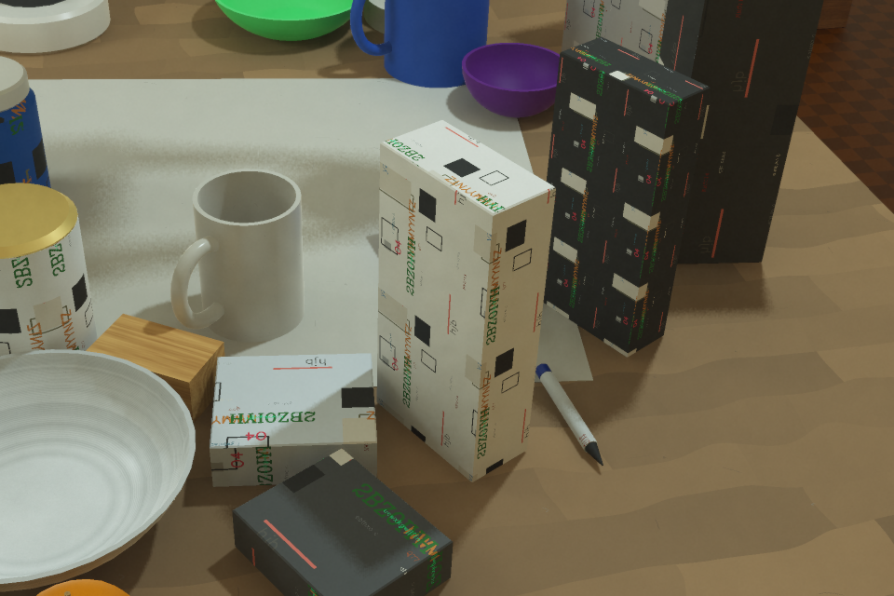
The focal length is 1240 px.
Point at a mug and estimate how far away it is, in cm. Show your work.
Position in the image: (244, 257)
Opposite edges: (237, 169), (237, 340)
Apparent span = 340 − 169 = 171 px
Physical span ≈ 10.7 cm
Depth = focal length × physical span / apparent span = 1240 × 10.7 / 171 = 77.6 cm
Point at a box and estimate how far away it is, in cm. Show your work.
Position in the image: (619, 189)
Opposite edges: (586, 330), (638, 54)
Apparent span = √((638 − 586)² + (330 − 54)²) = 281 px
Physical span ≈ 18.3 cm
Depth = focal length × physical span / apparent span = 1240 × 18.3 / 281 = 80.8 cm
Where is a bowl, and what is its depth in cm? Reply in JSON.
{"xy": [512, 74], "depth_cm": 107.4}
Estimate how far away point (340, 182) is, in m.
0.944
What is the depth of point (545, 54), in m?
1.062
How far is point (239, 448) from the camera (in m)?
0.665
